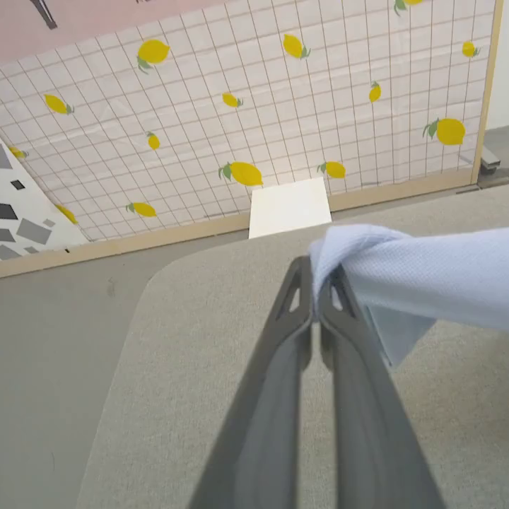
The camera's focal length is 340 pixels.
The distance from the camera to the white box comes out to 0.953 m.
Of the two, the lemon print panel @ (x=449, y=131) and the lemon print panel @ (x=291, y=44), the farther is the lemon print panel @ (x=449, y=131).
